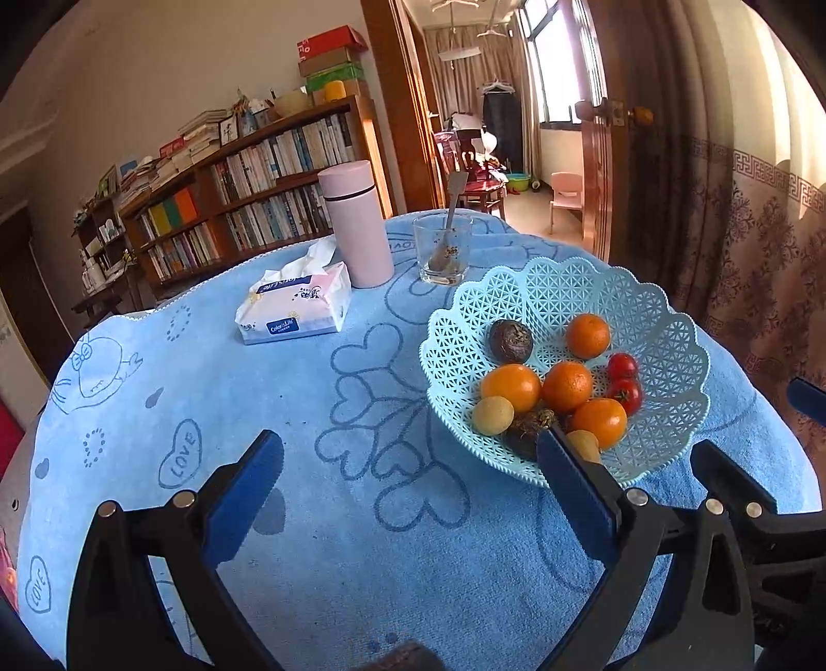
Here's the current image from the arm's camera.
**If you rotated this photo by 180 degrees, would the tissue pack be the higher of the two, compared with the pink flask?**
Yes

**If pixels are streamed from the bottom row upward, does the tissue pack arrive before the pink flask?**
Yes

